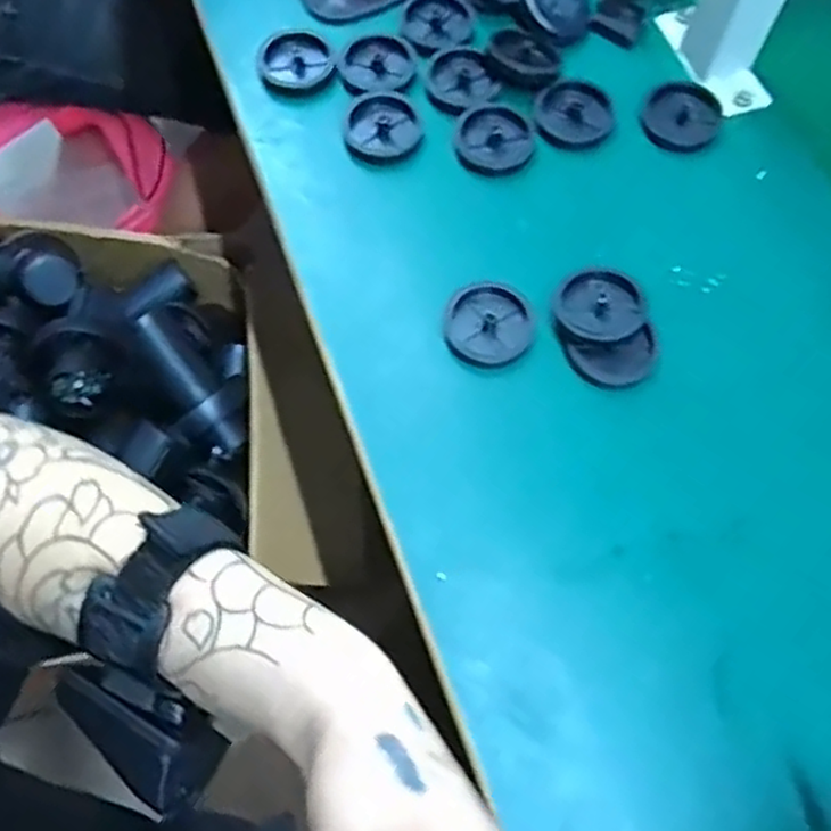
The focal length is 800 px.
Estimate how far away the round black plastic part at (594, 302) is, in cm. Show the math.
Edge pixels: (552, 308), (645, 308)
Physical size ~ 5.4 cm
Size in the image = 645 - 552 = 93 px
Distance = focal length * physical size / size in the image = 800 * 5.4 / 93 = 46.5 cm
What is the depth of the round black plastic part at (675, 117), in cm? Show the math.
Edge pixels: (639, 118), (722, 118)
Physical size ~ 5.6 cm
Size in the image = 722 - 639 = 83 px
Distance = focal length * physical size / size in the image = 800 * 5.6 / 83 = 54.0 cm
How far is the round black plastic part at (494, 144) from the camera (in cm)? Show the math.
Edge pixels: (453, 141), (535, 141)
Physical size ~ 5.3 cm
Size in the image = 535 - 453 = 82 px
Distance = focal length * physical size / size in the image = 800 * 5.3 / 82 = 51.7 cm
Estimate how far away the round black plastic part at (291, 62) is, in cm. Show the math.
Edge pixels: (257, 63), (335, 63)
Physical size ~ 5.3 cm
Size in the image = 335 - 257 = 78 px
Distance = focal length * physical size / size in the image = 800 * 5.3 / 78 = 54.4 cm
